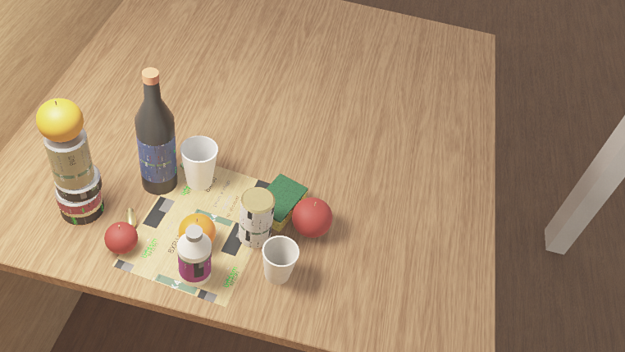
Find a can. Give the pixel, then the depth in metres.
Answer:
[256, 217], 1.131 metres

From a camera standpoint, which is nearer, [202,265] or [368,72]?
[202,265]

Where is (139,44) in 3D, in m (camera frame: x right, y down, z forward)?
(-0.468, -0.354, 1.600)

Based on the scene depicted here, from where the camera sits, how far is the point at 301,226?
47.47 inches

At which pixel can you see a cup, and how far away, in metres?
(279,255), 1.176 metres

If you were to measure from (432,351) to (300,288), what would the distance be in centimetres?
27.2

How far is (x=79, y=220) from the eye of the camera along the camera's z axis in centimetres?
117.6

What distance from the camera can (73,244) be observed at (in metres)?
1.16

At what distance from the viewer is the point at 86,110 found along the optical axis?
1.41 meters

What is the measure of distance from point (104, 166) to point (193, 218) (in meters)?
0.29

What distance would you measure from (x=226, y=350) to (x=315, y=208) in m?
0.90

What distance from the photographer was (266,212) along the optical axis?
3.704ft

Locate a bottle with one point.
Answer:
[194,257]

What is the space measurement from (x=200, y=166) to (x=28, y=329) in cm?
82.3

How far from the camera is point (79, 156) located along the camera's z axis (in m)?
1.06

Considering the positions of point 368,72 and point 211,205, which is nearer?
point 211,205

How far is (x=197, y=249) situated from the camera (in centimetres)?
106.3

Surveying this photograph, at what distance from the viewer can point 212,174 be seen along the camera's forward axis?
1.27 m

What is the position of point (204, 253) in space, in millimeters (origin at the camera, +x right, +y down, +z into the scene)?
(-194, 140, 1073)

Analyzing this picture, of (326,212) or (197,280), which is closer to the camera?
(197,280)
